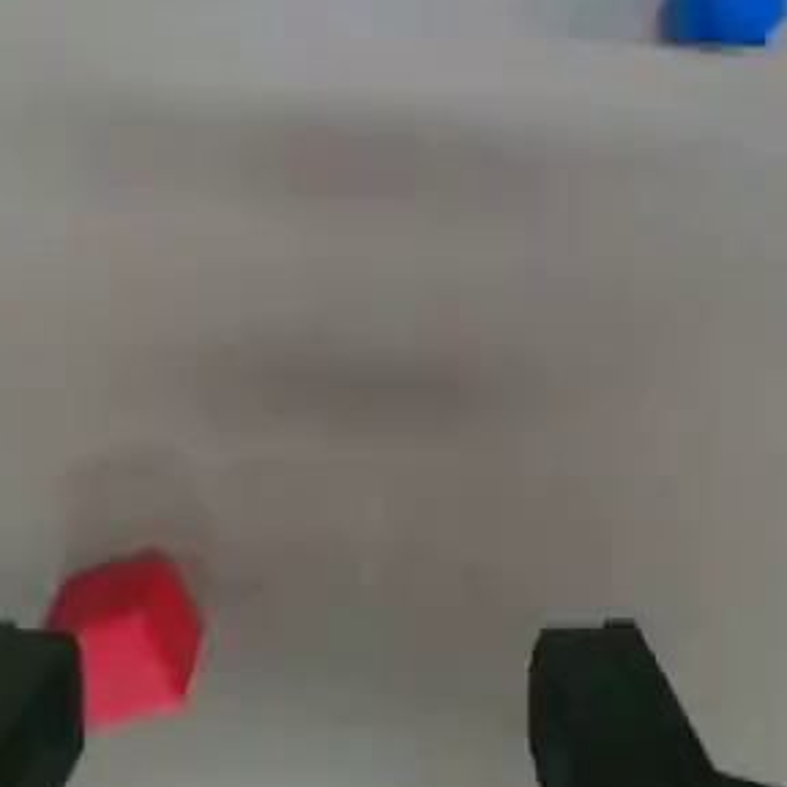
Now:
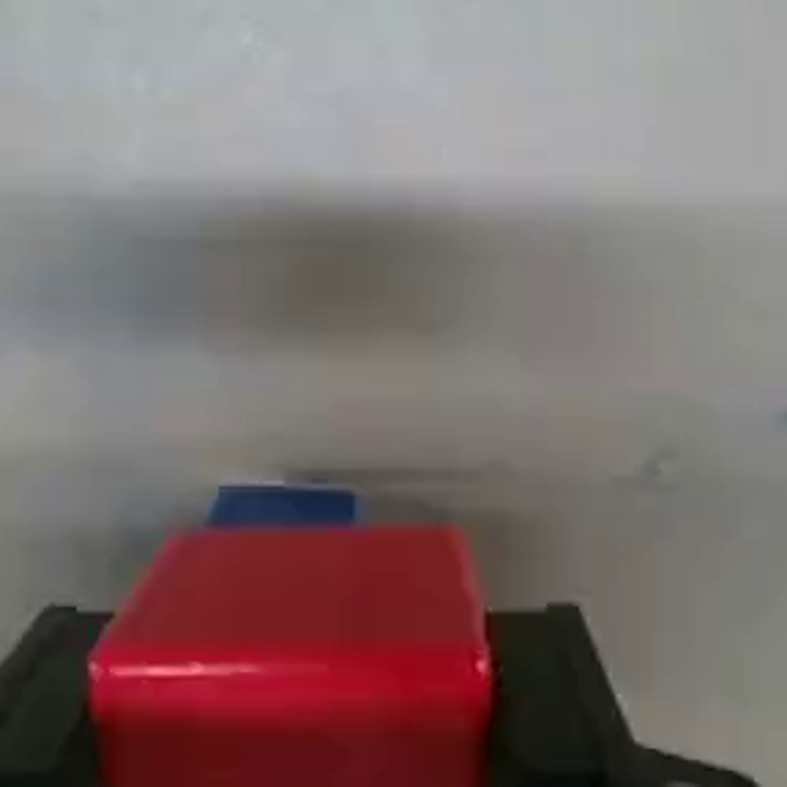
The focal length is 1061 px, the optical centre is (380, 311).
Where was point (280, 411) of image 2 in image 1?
out of view
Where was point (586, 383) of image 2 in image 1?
out of view
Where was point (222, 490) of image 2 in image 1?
out of view
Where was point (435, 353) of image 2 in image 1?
out of view
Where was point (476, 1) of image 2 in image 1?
out of view
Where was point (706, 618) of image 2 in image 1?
out of view
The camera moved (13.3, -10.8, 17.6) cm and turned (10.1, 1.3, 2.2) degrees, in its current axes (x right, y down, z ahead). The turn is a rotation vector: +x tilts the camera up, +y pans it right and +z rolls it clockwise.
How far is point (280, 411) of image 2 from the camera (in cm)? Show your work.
In image 1: out of view, so can't triangulate
Depth by eye ≈ 23.7 cm
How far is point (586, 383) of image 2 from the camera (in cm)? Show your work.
In image 1: out of view, so can't triangulate
Depth by eye ≈ 23.8 cm
